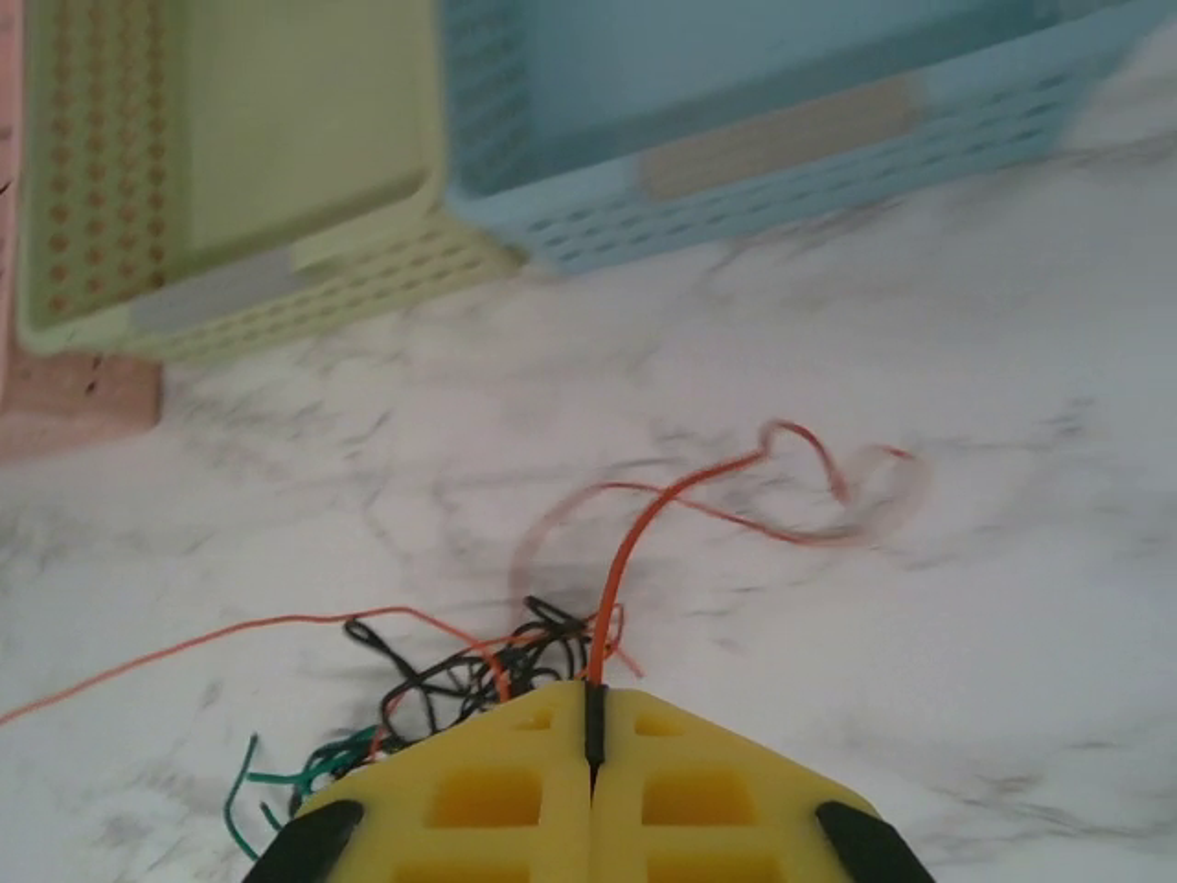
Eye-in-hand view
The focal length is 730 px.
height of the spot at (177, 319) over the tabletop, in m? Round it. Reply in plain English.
It's 0.08 meters up.
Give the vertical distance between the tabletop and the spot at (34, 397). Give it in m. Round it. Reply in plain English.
It's 0.07 meters up.
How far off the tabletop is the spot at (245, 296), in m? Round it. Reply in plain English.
Its height is 0.08 meters.
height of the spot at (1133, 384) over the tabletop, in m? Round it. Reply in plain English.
Its height is 0.00 meters.
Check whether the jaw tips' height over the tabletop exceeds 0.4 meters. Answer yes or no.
no
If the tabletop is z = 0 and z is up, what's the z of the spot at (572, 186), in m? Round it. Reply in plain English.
It's 0.08 meters up.
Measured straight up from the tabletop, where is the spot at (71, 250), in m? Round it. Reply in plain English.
Its height is 0.06 meters.
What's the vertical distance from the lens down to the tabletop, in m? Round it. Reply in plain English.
The camera is at 0.28 meters.
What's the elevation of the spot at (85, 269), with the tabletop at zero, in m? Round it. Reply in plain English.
It's 0.06 meters up.
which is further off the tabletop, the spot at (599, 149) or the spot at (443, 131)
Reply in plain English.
It's the spot at (443, 131).
